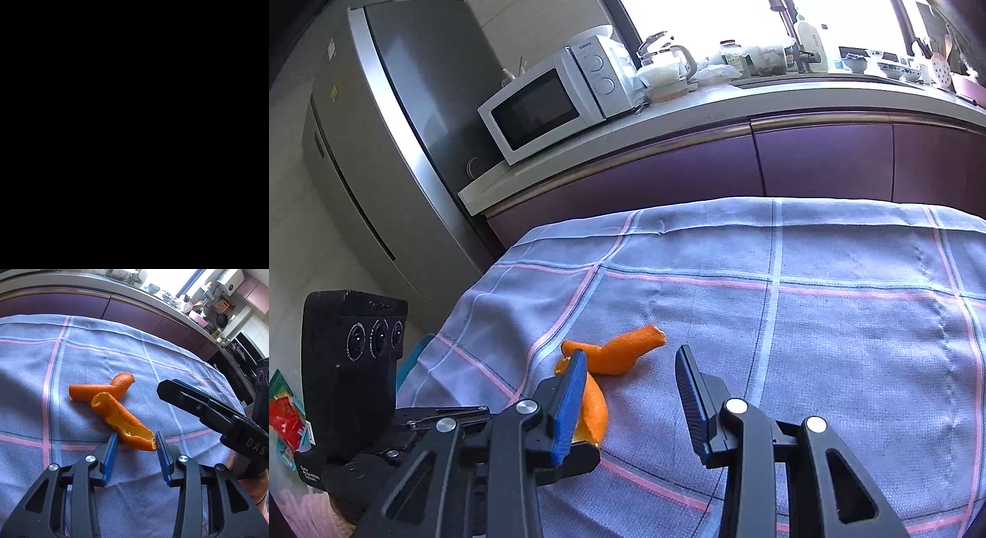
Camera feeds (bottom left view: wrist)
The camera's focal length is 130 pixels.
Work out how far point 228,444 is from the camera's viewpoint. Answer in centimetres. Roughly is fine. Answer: Around 6 cm.
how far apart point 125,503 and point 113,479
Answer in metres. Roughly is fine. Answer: I get 0.03 m.
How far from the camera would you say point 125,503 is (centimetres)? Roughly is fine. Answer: It's roughly 9 cm from the lens.
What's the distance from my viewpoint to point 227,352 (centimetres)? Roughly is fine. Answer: 113 cm, roughly.
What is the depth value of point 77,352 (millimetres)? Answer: The depth is 158 mm.
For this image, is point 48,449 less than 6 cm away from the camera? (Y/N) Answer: N.
